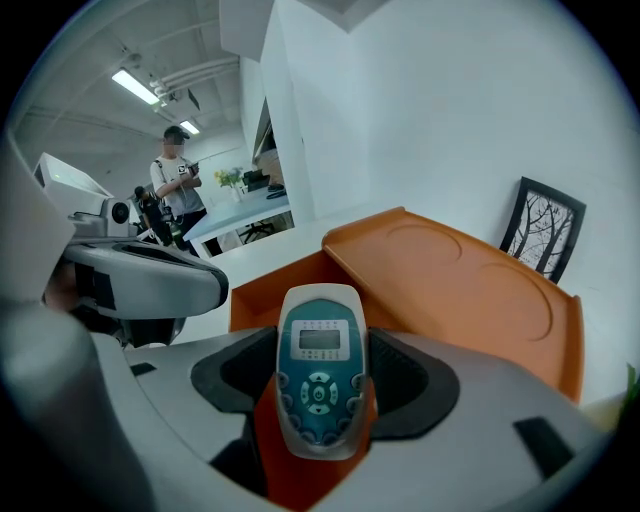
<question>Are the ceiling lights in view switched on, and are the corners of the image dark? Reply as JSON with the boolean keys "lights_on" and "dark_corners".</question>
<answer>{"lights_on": true, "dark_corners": true}</answer>
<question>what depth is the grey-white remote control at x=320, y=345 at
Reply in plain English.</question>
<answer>Depth: 7.7 cm.</answer>
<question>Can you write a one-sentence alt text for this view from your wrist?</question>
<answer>A robot's gripper holds a handheld remote with a small screen over an open orange container, while a person in a cap stands in the background.</answer>
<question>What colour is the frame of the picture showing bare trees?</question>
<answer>Black</answer>
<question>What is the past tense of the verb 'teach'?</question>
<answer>Taught</answer>
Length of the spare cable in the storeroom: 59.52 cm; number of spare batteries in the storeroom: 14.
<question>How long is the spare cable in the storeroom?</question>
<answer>The spare cable in the storeroom is 59.52 cm long.</answer>
